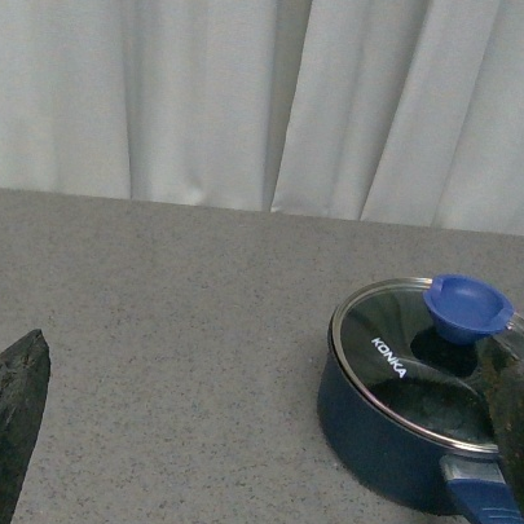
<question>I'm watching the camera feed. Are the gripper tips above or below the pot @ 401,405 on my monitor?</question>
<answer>Above.</answer>
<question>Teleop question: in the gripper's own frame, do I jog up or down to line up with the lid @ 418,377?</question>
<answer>Down.</answer>
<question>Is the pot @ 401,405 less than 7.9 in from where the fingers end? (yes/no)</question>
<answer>No.</answer>
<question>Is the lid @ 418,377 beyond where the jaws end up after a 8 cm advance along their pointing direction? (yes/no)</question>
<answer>Yes.</answer>
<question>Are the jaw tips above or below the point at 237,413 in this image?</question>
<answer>Above.</answer>
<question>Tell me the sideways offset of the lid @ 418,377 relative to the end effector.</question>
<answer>Right: 132 mm.</answer>
